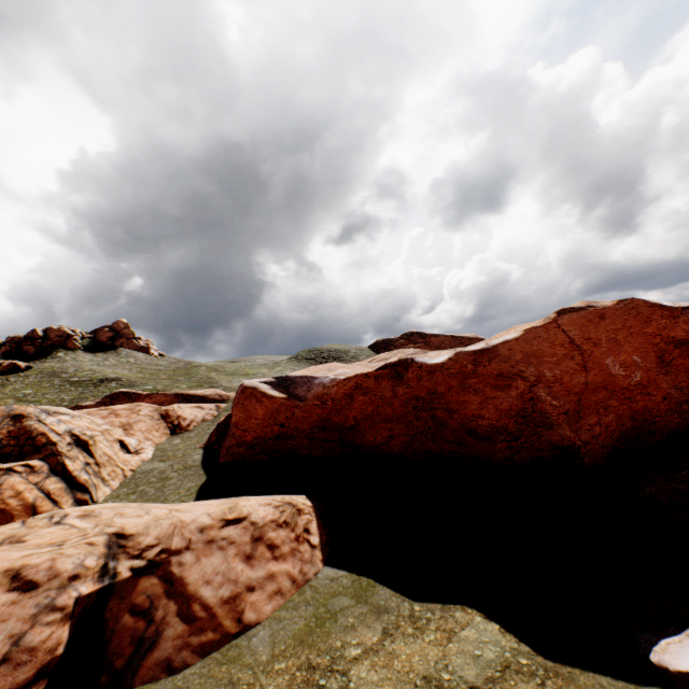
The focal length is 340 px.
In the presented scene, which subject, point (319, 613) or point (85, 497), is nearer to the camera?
point (319, 613)

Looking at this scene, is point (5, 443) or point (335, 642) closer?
point (335, 642)

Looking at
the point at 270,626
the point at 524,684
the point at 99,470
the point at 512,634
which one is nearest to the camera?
the point at 524,684

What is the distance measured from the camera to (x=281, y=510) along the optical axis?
1435cm

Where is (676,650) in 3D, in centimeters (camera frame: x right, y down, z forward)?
(803, 740, 833)

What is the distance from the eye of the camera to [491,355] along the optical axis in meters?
17.4

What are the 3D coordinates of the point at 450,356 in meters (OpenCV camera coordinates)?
(5.63, 0.66, 18.30)

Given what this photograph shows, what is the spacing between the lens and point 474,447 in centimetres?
1988

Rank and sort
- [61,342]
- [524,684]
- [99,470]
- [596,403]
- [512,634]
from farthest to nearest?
[61,342], [99,470], [596,403], [512,634], [524,684]

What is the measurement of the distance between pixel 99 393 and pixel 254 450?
33693mm

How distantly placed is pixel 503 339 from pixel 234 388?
37.4m

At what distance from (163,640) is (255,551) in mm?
3469

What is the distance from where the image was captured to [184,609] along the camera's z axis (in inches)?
413

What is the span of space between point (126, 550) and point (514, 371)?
17.6m

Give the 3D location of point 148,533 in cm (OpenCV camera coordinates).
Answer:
(-670, 644, 1175)

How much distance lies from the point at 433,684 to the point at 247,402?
1699 cm

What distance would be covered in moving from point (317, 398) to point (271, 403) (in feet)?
10.0

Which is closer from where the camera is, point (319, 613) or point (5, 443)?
point (319, 613)

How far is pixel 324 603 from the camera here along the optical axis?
1151cm

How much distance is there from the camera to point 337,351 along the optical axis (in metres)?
66.2

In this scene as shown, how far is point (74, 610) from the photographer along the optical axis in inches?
362

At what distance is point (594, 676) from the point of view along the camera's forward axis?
862cm

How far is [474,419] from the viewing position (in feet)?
61.5
